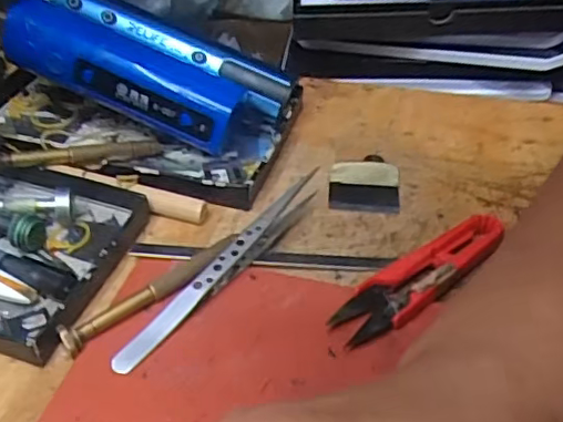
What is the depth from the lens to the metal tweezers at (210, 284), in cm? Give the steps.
Edge pixels: (111, 371), (317, 171)
True size across the view ≈ 12.6 cm
Apparent size = sqrt((317 - 111)^2 + (371 - 171)^2) = 287 px
Focal length ≈ 640 px
Depth = focal length * true size / apparent size = 640 * 12.6 / 287 = 28.1 cm
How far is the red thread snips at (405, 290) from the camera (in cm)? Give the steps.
Edge pixels: (332, 329), (490, 214)
True size across the view ≈ 8.4 cm
Apparent size = sqrt((490 - 332)^2 + (329 - 214)^2) = 195 px
Depth = focal length * true size / apparent size = 640 * 8.4 / 195 = 27.6 cm
